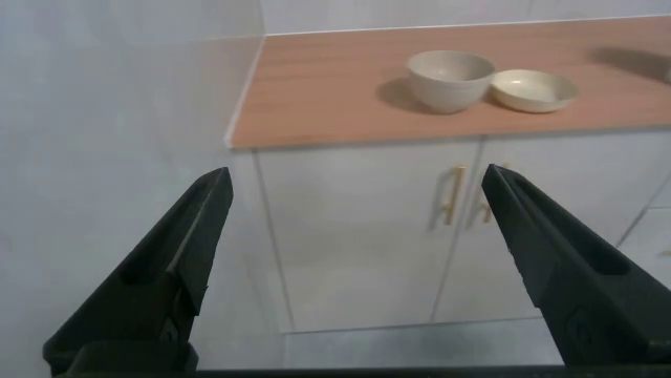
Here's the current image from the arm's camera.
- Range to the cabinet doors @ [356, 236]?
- 28.4 in
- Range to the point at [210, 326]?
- 17.1 in
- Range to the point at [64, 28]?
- 8.2 in
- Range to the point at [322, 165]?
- 22.9 in
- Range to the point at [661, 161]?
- 24.9 in
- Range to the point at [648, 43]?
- 35.1 in
